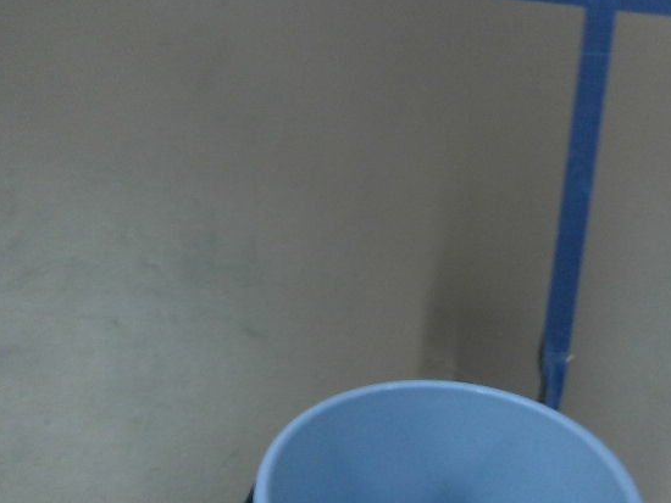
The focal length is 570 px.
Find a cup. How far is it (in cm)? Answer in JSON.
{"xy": [416, 480], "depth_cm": 14.6}
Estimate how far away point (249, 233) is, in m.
0.196
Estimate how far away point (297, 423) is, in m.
0.133
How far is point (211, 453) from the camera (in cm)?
21.1
